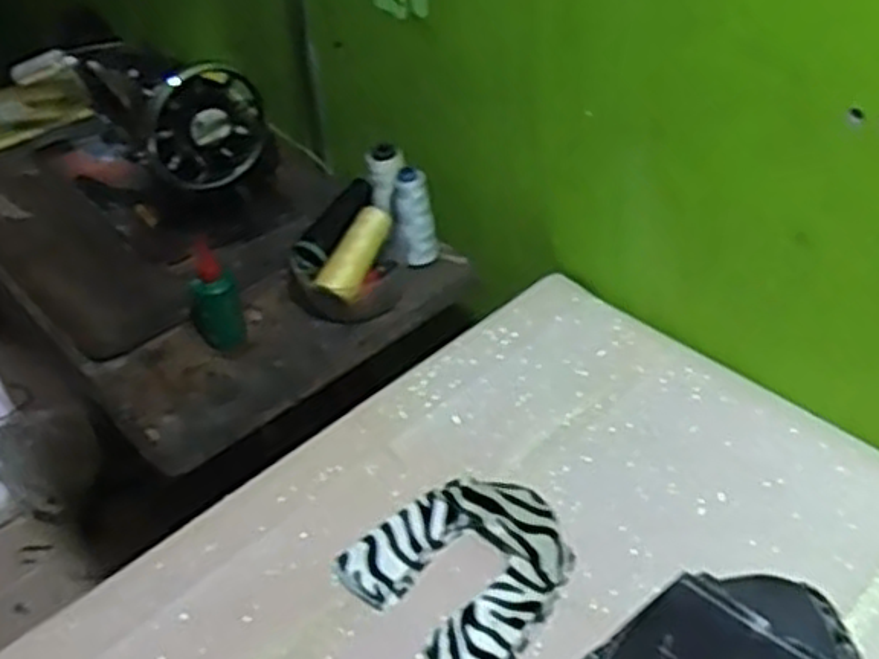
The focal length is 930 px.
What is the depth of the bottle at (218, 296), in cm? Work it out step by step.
Edges: (198, 239), (226, 353)
Actual size ≈ 12.0 cm
Apparent size = √((226 − 198)² + (353 − 239)²) = 117 px
Depth = focal length × actual size / apparent size = 930 × 12.0 / 117 = 95.4 cm
